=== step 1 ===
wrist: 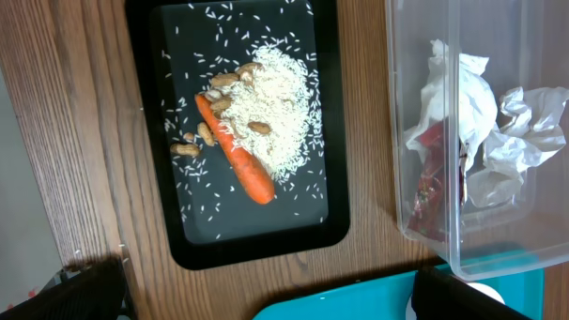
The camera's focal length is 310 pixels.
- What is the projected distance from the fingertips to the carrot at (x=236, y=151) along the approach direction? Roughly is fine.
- Approximately 208 millimetres.
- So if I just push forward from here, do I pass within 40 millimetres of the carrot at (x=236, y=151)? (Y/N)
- N.
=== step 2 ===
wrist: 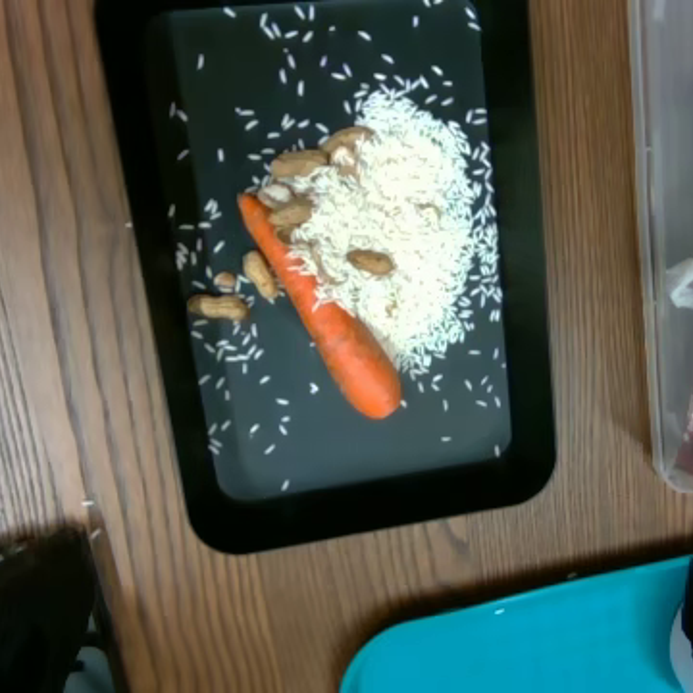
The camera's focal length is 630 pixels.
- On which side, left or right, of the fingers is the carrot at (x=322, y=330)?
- Left.
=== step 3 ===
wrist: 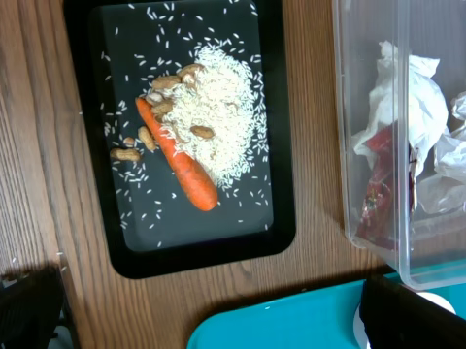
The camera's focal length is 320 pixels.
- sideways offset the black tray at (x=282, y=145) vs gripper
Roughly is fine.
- 74 millimetres right.
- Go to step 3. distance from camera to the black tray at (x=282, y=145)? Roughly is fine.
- Approximately 341 millimetres.
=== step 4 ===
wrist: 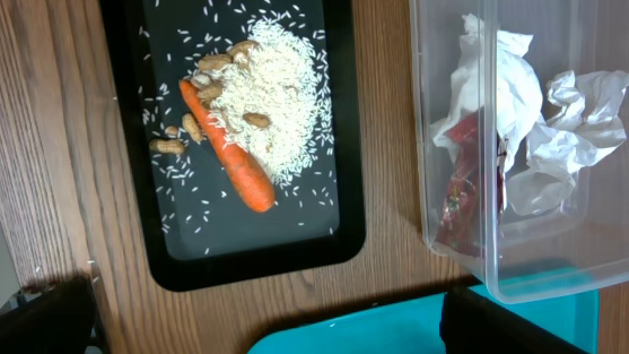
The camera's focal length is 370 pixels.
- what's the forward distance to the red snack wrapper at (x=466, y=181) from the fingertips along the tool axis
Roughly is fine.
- Approximately 202 millimetres.
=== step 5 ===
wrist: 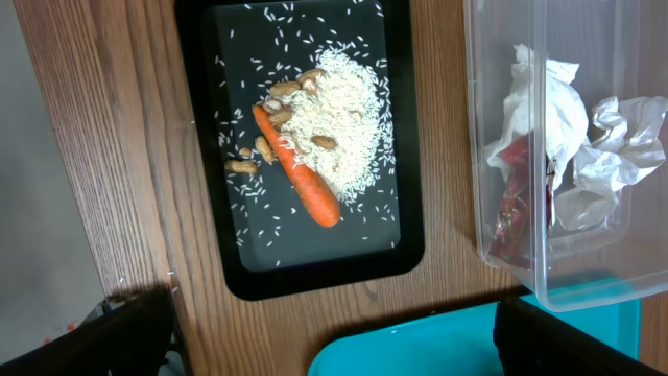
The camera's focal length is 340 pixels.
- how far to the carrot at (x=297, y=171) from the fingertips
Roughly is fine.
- Approximately 216 millimetres.
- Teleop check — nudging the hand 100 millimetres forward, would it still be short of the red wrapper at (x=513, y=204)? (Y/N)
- Y.
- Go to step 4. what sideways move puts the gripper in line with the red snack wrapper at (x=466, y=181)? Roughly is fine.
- 167 millimetres right.
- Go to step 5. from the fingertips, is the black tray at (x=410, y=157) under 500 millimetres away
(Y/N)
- Y.
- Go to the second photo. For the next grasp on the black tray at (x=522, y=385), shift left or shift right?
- Right.
